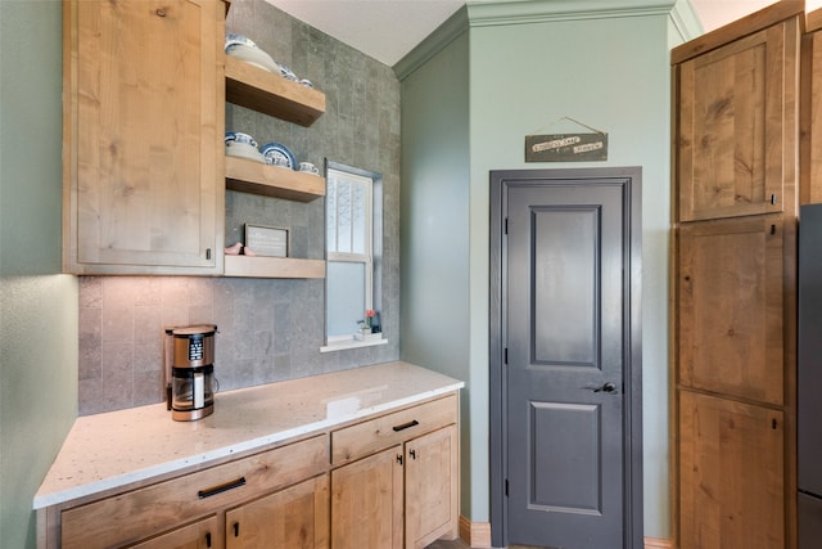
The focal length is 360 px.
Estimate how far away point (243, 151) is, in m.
1.693
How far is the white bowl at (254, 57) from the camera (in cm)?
172.4
